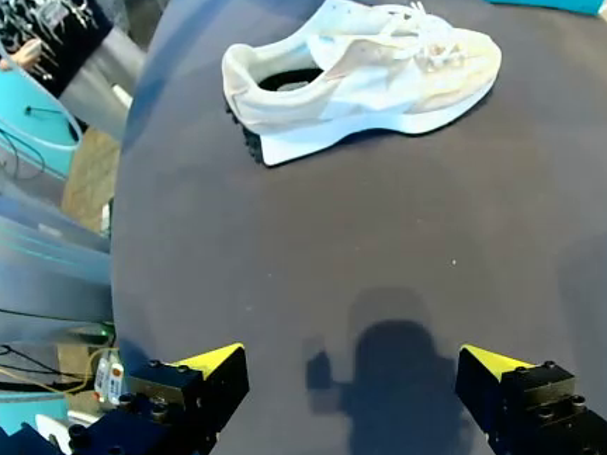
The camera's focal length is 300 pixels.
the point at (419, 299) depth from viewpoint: 9.1 inches
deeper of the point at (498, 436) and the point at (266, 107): The point at (266, 107)
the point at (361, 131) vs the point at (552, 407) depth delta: 9.5 inches
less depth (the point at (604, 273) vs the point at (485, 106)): The point at (604, 273)
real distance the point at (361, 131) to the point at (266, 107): 4.3 inches
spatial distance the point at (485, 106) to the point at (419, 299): 8.9 inches
